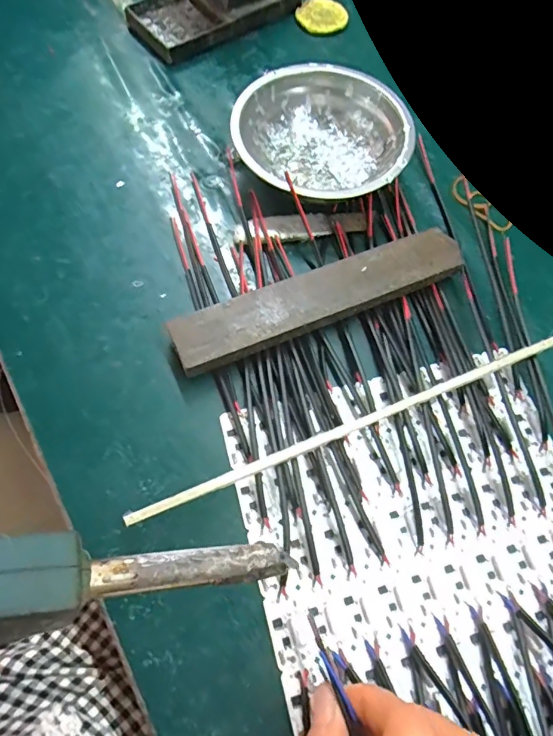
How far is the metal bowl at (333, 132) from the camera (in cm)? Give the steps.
Edges: (229, 132), (415, 132)
Physical size ≈ 13.8 cm
Apparent size = 415 − 229 = 186 px
Focal length ≈ 480 px
Distance from the camera = focal length × physical size / apparent size = 480 × 13.8 / 186 = 35.6 cm
